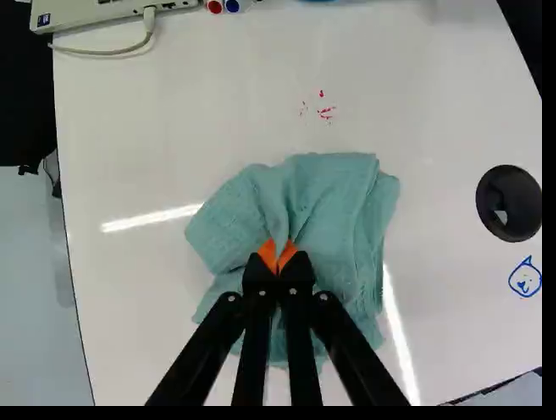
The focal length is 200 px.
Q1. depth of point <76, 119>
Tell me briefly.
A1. It's roughly 238 mm from the lens.

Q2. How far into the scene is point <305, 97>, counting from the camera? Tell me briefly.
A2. It's roughly 241 mm from the lens.

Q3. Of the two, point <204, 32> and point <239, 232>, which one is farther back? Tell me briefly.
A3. Point <204, 32> is the farther one.

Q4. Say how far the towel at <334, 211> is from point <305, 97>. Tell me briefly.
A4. It's about 144 mm.

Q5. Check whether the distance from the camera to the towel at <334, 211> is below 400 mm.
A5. Yes

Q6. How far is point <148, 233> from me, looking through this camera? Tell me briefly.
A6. That's 223 mm.

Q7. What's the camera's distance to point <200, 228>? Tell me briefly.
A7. I'd estimate 216 mm.

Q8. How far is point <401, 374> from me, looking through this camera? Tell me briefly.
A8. Roughly 206 mm.

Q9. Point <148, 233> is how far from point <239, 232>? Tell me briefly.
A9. That's roughly 104 mm.

